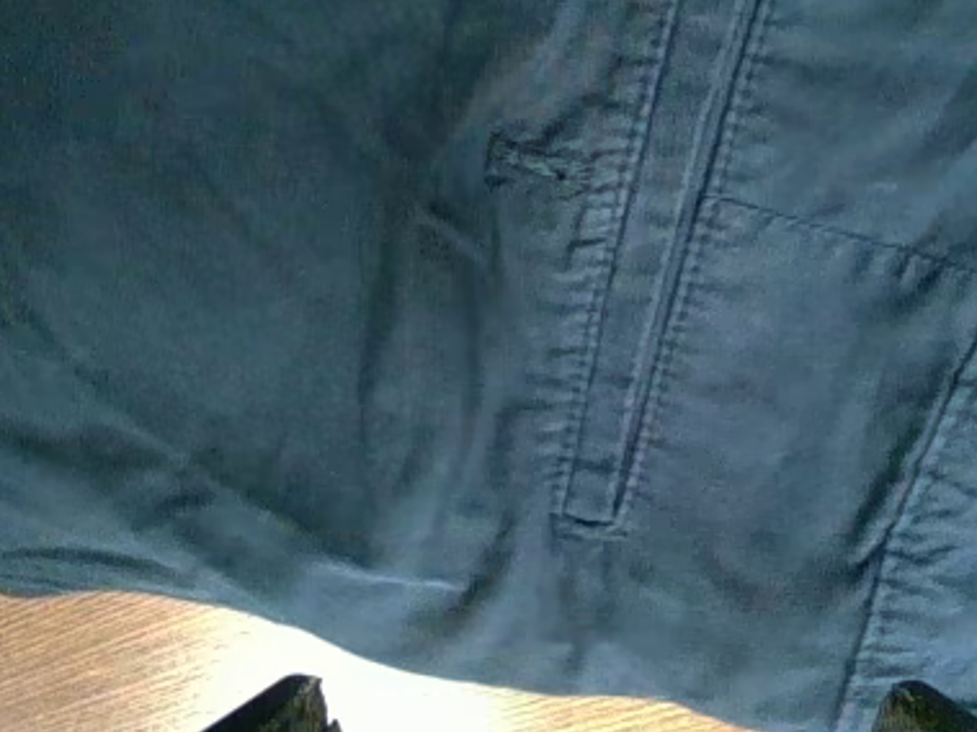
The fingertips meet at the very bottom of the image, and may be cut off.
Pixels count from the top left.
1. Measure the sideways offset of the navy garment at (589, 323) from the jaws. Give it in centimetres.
Left 0.3 cm
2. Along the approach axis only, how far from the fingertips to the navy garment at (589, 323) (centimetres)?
10.6 cm
